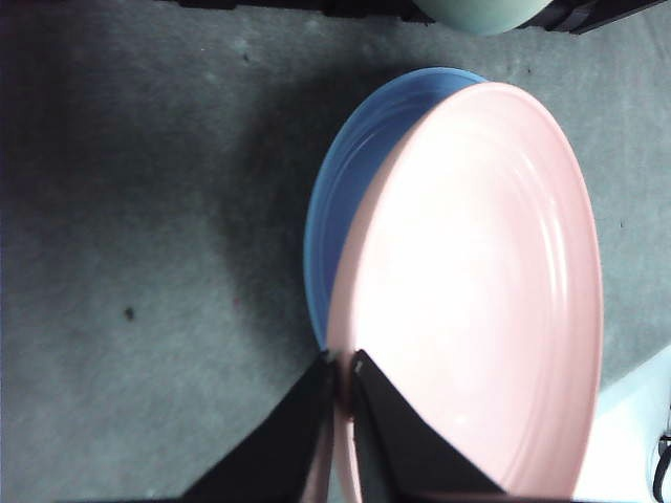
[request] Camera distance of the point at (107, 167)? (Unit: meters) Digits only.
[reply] 0.185
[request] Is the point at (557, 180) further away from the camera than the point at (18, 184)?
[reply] yes
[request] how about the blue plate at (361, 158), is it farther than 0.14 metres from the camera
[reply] yes
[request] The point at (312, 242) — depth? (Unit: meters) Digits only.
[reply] 0.215
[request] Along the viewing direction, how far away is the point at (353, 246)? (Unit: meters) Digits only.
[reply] 0.123
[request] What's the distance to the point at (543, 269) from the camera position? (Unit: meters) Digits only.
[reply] 0.247
